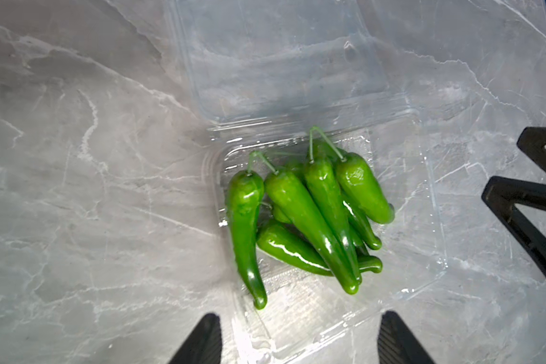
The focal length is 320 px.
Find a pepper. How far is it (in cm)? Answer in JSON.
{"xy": [247, 187], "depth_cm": 20.0}
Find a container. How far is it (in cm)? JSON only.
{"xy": [285, 53], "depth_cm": 26.1}
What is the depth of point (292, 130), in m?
0.261
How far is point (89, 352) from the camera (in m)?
0.196
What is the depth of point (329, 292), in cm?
27.0
